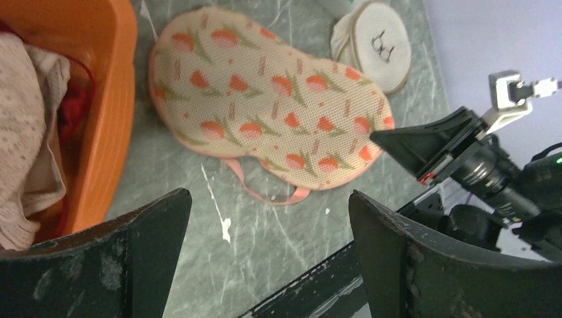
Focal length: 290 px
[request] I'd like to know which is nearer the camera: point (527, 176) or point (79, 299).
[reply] Point (79, 299).
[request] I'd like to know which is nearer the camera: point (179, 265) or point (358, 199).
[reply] Point (358, 199).
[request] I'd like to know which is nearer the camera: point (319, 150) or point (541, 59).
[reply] Point (319, 150).
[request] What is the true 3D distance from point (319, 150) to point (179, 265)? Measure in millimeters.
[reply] 235 mm.
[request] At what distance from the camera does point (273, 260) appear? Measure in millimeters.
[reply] 425 mm.
